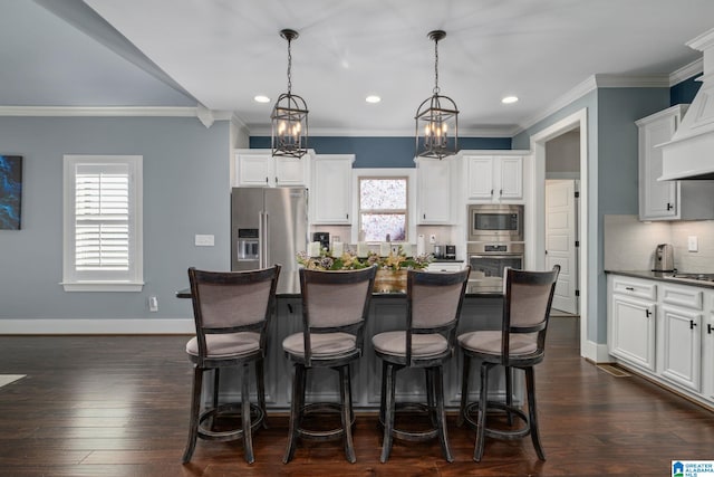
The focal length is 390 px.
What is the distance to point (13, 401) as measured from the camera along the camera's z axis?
287 centimetres

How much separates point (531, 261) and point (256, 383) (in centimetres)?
384

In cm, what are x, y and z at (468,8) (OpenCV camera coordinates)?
(73, -151, 257)

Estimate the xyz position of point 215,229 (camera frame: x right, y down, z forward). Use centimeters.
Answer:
(-177, -11, 491)

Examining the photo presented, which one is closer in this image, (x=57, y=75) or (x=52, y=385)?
(x=52, y=385)

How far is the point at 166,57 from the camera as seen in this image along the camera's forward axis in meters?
3.32

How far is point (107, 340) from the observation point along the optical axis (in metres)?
4.62

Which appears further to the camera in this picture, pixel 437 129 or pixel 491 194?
pixel 491 194

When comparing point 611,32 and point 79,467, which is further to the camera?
point 611,32

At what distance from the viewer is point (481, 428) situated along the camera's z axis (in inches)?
84.6

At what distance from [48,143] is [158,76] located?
1991 millimetres

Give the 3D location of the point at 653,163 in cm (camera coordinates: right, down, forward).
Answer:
(272, -69, 358)

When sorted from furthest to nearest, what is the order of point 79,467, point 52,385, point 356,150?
point 356,150 > point 52,385 > point 79,467

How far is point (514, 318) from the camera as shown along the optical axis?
2.12 metres

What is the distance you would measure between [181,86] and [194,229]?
171cm

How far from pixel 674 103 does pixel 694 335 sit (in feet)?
7.34

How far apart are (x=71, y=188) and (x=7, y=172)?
2.50 ft

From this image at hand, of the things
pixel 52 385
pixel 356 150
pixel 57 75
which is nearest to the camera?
pixel 52 385

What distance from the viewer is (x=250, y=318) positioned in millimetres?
2029

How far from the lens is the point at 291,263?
4.89 metres

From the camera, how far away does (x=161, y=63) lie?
11.3ft

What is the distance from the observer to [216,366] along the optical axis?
80.0 inches

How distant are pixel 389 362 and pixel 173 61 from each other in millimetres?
3112
